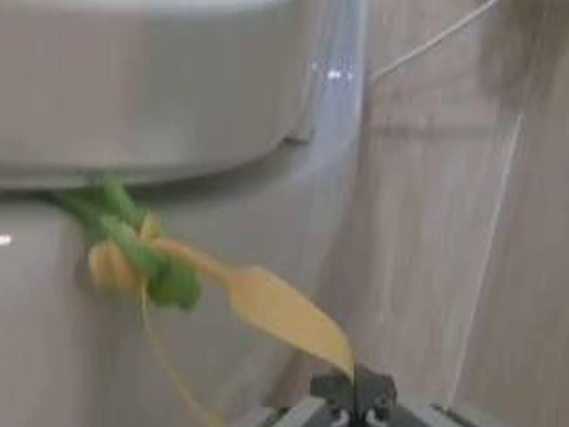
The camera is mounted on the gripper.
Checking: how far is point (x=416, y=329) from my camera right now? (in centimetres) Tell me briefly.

76.3 cm.

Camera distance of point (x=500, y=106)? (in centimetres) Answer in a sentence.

That's 73.5 cm.

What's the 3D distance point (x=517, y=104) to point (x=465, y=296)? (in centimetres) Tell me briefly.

Roughly 19.6 cm.

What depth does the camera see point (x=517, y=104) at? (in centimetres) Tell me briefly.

Looks like 73.4 cm.

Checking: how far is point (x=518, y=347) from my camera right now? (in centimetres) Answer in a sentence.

The camera is 67.2 cm from point (x=518, y=347).

